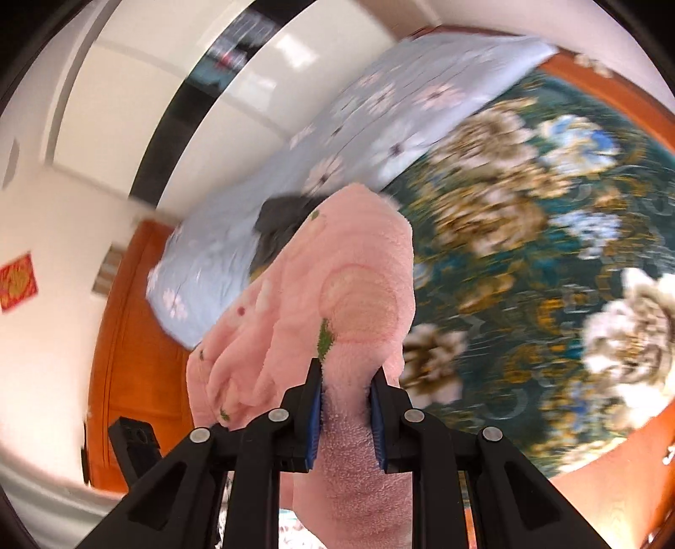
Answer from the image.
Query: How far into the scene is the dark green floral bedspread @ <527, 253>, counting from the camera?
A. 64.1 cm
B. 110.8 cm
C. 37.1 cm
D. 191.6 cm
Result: C
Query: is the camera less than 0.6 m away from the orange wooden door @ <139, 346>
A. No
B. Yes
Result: A
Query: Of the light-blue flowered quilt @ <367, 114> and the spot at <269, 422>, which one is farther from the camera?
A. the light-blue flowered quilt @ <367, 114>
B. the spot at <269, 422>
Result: A
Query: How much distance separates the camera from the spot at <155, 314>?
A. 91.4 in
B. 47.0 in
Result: B
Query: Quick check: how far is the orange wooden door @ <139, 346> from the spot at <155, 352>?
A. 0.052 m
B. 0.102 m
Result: B
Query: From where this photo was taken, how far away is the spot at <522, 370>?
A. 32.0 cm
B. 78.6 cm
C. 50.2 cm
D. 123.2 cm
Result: A
